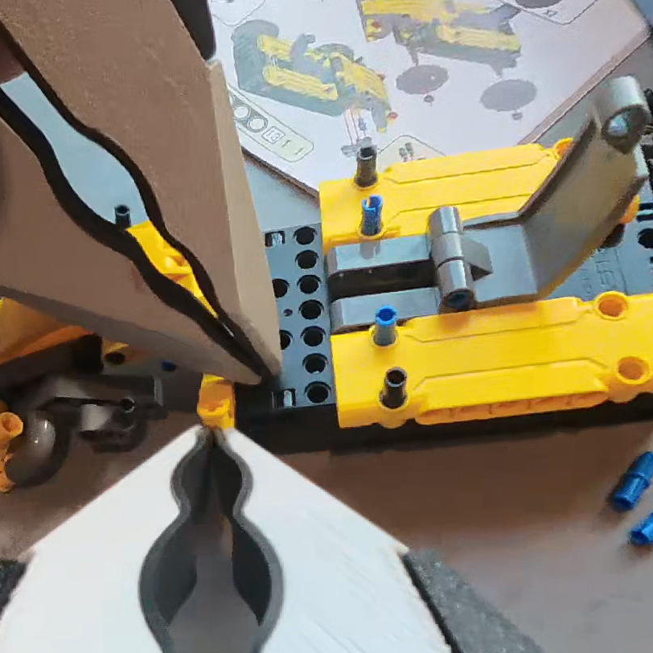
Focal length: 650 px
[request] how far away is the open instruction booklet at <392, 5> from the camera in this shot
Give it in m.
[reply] 0.275 metres
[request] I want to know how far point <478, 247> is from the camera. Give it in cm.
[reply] 16.3 centimetres
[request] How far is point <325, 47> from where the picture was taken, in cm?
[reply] 26.5 centimetres
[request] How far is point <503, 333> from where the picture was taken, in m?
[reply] 0.155 metres
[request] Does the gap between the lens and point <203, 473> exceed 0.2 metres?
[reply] Nope
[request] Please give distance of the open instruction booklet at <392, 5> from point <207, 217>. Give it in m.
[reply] 0.173 metres
